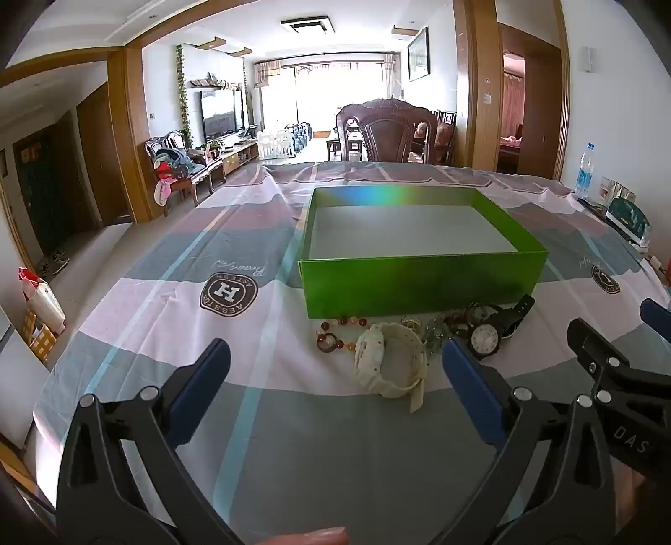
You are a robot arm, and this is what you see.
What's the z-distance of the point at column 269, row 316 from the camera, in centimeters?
26.9 centimeters
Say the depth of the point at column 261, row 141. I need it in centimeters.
452.3 centimeters
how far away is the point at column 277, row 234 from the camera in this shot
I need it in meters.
0.417 meters
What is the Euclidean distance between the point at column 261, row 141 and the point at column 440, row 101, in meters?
3.413 meters
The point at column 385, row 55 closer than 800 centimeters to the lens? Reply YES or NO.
YES
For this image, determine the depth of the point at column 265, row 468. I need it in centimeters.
13.9 centimeters
